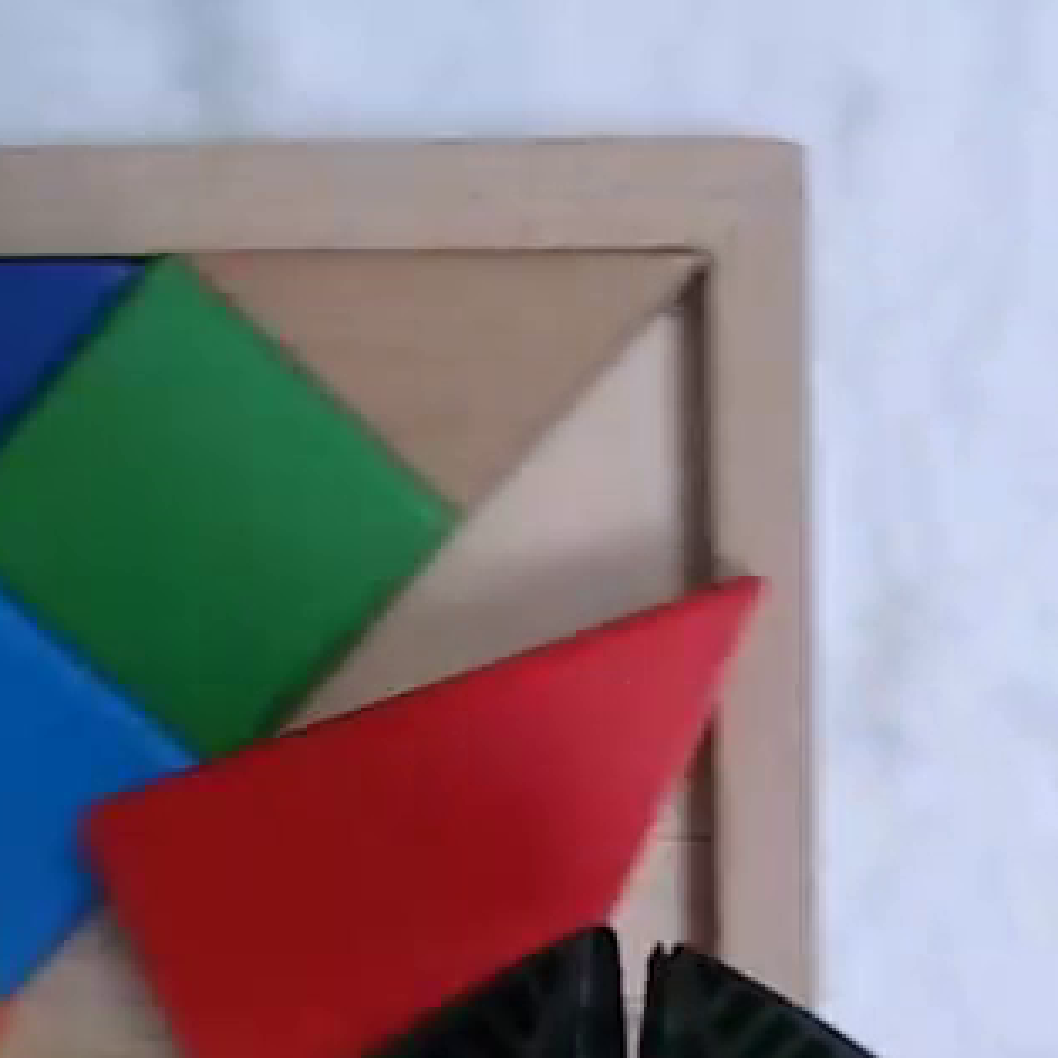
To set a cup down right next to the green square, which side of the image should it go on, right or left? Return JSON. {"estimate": "left"}
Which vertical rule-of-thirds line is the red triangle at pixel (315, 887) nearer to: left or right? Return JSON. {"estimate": "left"}
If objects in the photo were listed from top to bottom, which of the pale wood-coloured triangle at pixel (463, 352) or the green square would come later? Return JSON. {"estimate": "the green square"}
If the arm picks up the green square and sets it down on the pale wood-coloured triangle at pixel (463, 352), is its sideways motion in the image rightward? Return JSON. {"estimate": "yes"}
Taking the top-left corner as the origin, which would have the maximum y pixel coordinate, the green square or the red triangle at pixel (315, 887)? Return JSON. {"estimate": "the red triangle"}
